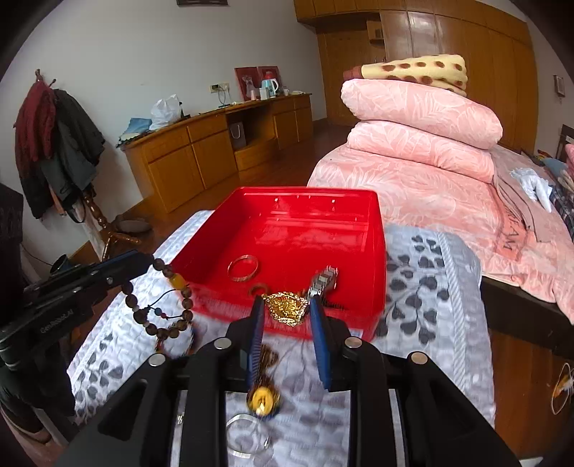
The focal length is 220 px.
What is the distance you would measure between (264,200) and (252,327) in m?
0.335

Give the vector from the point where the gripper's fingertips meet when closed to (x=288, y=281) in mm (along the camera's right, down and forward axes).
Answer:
(1, 13, 167)

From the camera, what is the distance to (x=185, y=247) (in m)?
0.278

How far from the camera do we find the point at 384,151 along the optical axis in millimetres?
754

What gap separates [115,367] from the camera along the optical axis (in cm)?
20.1

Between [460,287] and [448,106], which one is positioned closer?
[460,287]

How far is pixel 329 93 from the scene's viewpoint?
3298 millimetres

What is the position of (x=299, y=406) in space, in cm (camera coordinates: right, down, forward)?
(1.2, 15.6, 17.1)

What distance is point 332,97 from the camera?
331.7 centimetres

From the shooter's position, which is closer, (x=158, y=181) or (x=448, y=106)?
(x=448, y=106)

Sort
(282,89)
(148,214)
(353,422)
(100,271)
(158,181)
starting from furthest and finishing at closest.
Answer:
1. (282,89)
2. (148,214)
3. (158,181)
4. (100,271)
5. (353,422)

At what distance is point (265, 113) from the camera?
2.005 m

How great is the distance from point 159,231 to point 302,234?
4.652ft

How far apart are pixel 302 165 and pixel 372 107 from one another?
1.323 metres

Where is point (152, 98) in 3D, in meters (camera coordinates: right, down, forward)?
(-1.180, -1.287, 1.346)

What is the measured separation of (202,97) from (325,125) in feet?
7.742

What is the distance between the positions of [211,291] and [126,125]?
1.940m

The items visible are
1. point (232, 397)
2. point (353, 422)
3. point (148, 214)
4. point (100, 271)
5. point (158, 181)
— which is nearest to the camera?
point (353, 422)

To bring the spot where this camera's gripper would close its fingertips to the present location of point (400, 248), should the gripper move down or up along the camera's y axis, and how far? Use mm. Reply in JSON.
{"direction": "up", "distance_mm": 32}

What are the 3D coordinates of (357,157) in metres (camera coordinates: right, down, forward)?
(0.272, -0.336, 0.775)

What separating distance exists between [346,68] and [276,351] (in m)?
4.185

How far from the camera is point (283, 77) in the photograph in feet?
8.126

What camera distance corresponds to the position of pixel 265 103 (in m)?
1.871

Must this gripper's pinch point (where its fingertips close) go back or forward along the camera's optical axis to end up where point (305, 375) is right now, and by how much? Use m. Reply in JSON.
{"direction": "forward", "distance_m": 0.068}

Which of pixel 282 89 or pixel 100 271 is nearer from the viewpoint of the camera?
pixel 100 271

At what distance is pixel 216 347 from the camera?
0.231 feet

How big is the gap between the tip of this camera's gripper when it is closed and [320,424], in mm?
136
